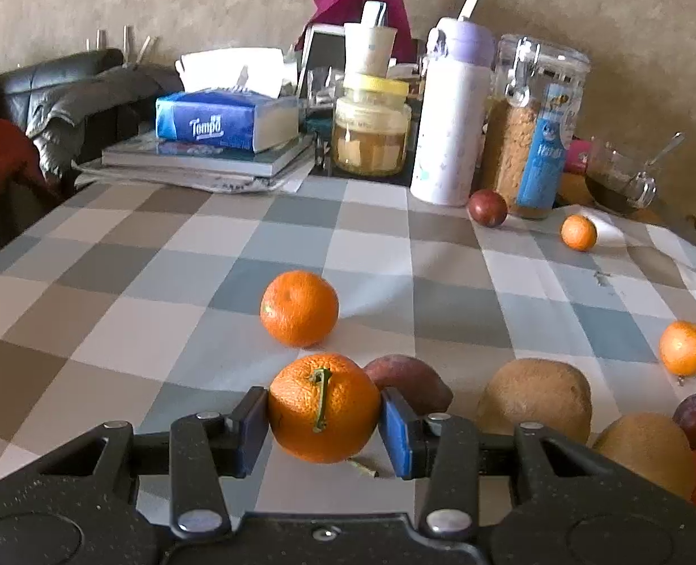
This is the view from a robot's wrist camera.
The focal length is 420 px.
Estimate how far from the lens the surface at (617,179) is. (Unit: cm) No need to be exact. Approximately 41 centimeters
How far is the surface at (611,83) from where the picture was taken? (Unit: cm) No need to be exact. Approximately 124 centimeters
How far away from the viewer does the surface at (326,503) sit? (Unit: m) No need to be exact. Approximately 0.15 meters
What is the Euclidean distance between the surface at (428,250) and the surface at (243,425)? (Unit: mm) Approximately 258 millimeters
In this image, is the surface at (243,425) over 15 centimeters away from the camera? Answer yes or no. No
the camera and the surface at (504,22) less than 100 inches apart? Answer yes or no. Yes
